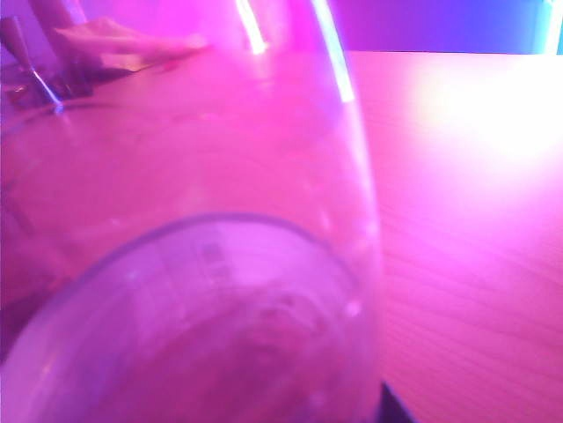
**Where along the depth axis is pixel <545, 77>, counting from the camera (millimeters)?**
Estimated at 411 millimeters.

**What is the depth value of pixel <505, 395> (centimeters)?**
I'd say 17.0 centimeters.

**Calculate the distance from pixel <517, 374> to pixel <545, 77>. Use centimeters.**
approx 35.5 centimeters

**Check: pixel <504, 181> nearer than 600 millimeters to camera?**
Yes.

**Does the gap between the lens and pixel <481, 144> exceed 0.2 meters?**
Yes.

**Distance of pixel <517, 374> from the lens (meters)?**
Close to 0.175 meters.

